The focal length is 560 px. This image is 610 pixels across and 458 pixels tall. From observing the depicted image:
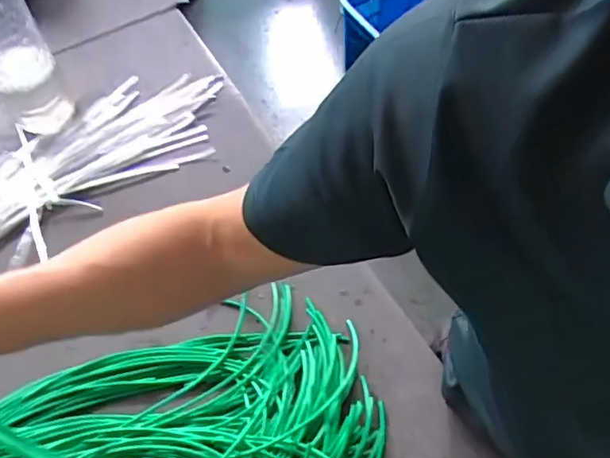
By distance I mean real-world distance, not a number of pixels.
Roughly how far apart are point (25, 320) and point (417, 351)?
41.3 centimetres

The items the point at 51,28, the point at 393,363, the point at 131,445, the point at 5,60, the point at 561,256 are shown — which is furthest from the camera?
the point at 51,28

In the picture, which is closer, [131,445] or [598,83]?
[598,83]

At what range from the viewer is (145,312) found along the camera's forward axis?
43.5 cm

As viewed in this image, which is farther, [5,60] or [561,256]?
[5,60]

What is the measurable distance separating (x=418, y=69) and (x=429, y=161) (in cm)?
4.2

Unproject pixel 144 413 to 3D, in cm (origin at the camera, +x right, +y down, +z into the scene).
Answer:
(-17.8, 20.4, 60.6)

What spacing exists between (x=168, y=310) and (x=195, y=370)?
0.747ft

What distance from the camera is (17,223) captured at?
744 mm

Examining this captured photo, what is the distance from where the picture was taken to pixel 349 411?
0.588 metres

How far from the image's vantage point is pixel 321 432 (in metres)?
0.582

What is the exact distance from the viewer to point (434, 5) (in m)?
0.265

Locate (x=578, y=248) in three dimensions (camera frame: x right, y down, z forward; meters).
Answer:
(0.119, 0.009, 0.247)

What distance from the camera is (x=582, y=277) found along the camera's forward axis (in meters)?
0.258

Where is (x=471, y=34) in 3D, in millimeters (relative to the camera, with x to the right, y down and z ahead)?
(69, -80, 235)

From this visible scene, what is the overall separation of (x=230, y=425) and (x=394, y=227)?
367mm

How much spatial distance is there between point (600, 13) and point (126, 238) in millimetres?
341

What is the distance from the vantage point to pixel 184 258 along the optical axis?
0.421 metres

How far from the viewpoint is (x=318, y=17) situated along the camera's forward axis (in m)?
2.552

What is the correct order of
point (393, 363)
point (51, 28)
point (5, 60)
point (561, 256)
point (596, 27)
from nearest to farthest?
point (596, 27)
point (561, 256)
point (393, 363)
point (5, 60)
point (51, 28)

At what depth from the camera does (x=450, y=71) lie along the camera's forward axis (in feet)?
0.791

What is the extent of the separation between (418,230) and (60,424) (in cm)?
48.9
